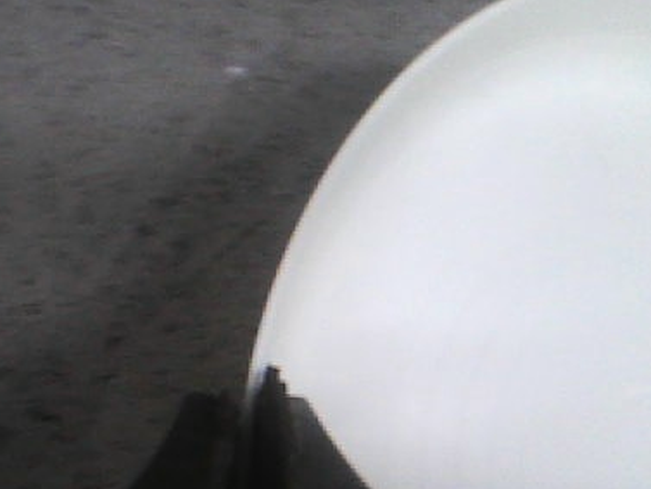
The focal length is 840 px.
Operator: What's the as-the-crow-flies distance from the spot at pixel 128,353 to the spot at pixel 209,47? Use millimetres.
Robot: About 87 millimetres.
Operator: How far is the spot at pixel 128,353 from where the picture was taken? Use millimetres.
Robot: I'd say 198 millimetres.
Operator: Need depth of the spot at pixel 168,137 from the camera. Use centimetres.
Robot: The depth is 21.8 centimetres.
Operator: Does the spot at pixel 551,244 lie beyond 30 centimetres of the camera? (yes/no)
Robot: No
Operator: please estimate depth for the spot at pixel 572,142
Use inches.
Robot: The depth is 7.6 inches.
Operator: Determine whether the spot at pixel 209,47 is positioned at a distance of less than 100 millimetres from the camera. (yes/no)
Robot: No
